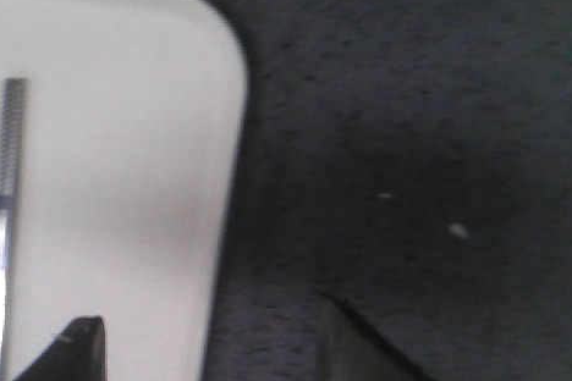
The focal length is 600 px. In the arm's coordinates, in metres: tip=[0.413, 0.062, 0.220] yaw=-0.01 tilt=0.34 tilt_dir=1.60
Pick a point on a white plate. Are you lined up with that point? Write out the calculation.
White plate: at (132, 66)
Where the gripper would land: (221, 275)
Offset right in the picture ≈ -0.029 m
Offset up in the picture ≈ 0.076 m
Picture right, in the arm's axes = (cos(yaw), sin(yaw)) = (cos(-0.01), sin(-0.01)) = (1.000, -0.010)
Picture up, in the arm's axes = (-sin(yaw), cos(yaw)) = (0.010, 1.000)
Move = offset right × picture right + offset up × picture up = -0.029 × (1.000, -0.010) + 0.076 × (0.010, 1.000) = (-0.028, 0.076) m
Target = tip + move = (0.413, 0.062) + (-0.028, 0.076) = (0.385, 0.138) m
Distance to move = √((-0.028)² + 0.076²) = 0.081 m
Lined up (within 0.02 m)? 0.081 ≥ 0.02, so no
